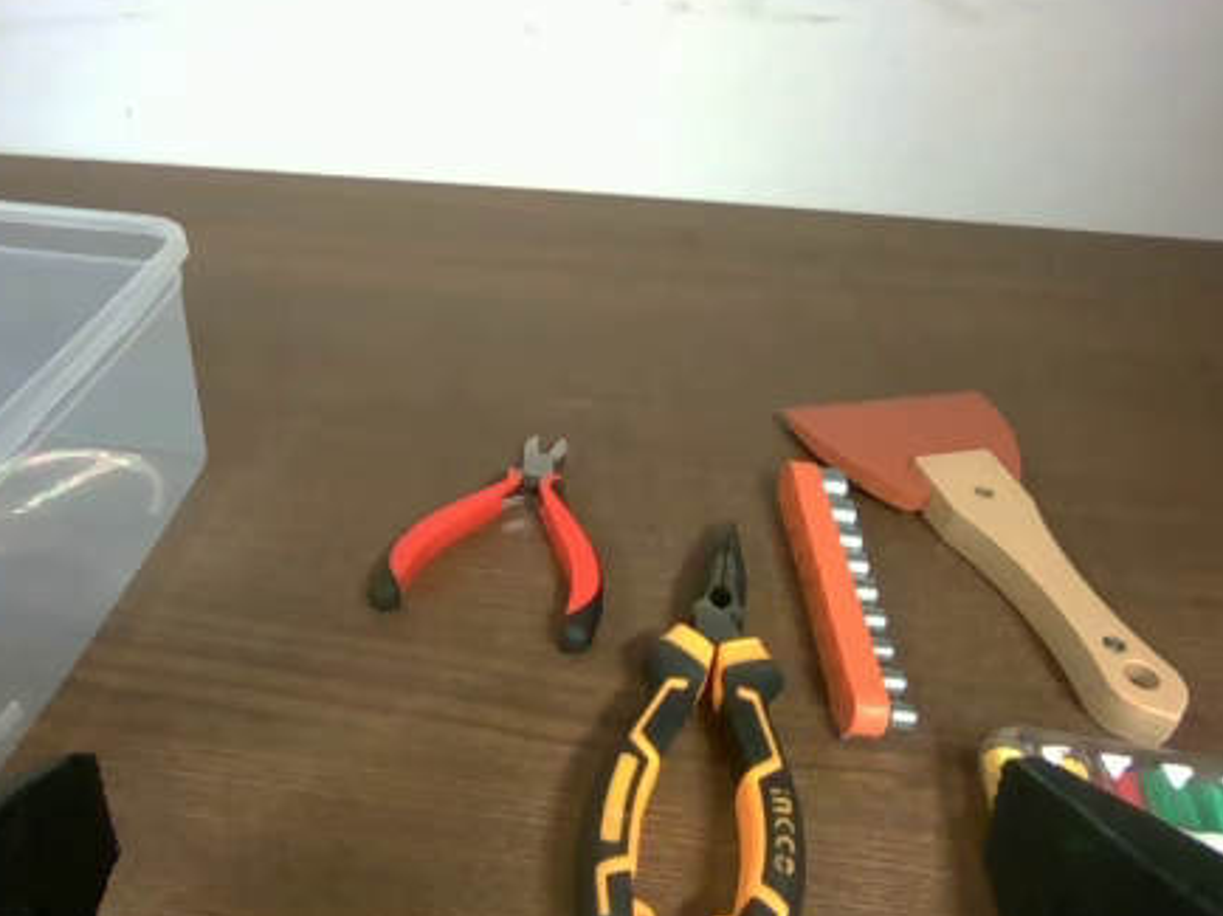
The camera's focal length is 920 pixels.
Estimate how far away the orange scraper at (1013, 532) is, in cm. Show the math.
Actual span ≈ 17.0 cm
Edge pixels: (874, 400), (1188, 699)
Span in pixels = √((1188 - 874)² + (699 - 400)²) = 434 px
Distance from the camera = focal length × actual span / span in pixels = 920 × 17.0 / 434 = 36.0 cm
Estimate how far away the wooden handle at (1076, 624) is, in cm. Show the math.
Actual span ≈ 12.9 cm
Edge pixels: (933, 454), (1169, 734)
Span in pixels = √((1169 - 933)² + (734 - 454)²) = 366 px
Distance from the camera = focal length × actual span / span in pixels = 920 × 12.9 / 366 = 32.4 cm
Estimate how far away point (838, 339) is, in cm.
46.9
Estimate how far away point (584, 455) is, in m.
0.387
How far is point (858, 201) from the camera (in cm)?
59.2
